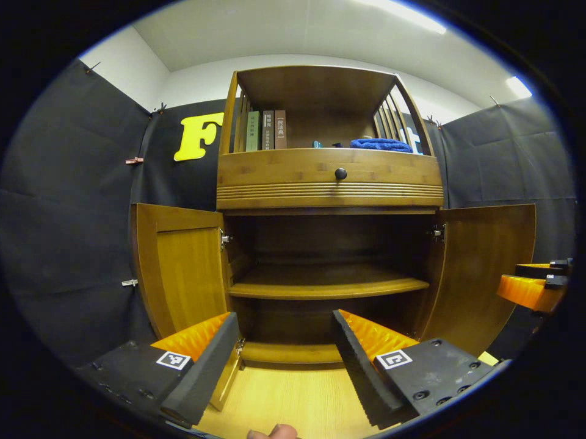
Q: The bare inner shelf at (328, 286) is how far from the camera? Measure in millimetres.
A: The camera is 480mm from the bare inner shelf at (328, 286).
Q: The surface at (281, 302) is how far from the camera? Measure in millimetres.
A: The camera is 778mm from the surface at (281, 302).
Q: The blue cloth at (381, 144) is how far from the camera? Measure in millimetres.
A: The camera is 492mm from the blue cloth at (381, 144).
Q: The surface at (209, 272) is how far from the camera? Measure in millimetres.
A: The camera is 348mm from the surface at (209, 272).
Q: The shoe cabinet at (329, 183) is how far from the camera? Measure in millimetres.
A: The camera is 419mm from the shoe cabinet at (329, 183).
Q: The surface at (397, 161) is how far from the camera? Measure in millimetres.
A: The camera is 405mm from the surface at (397, 161).
